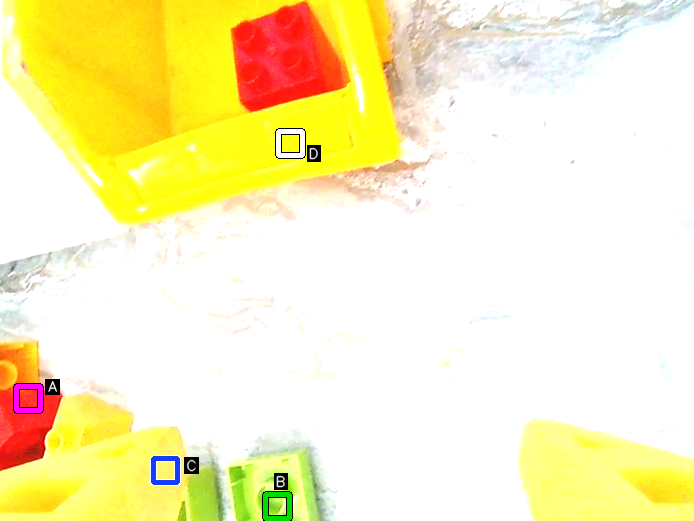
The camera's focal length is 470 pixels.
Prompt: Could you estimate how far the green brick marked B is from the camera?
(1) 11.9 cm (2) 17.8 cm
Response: 2

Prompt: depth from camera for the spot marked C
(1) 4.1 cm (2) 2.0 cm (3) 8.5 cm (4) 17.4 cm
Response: 3

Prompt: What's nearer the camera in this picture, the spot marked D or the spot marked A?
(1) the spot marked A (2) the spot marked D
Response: 2

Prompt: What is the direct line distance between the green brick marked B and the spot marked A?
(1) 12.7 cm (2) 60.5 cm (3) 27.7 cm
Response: 1

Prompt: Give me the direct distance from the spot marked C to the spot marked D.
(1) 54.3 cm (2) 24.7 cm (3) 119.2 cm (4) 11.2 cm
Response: 4

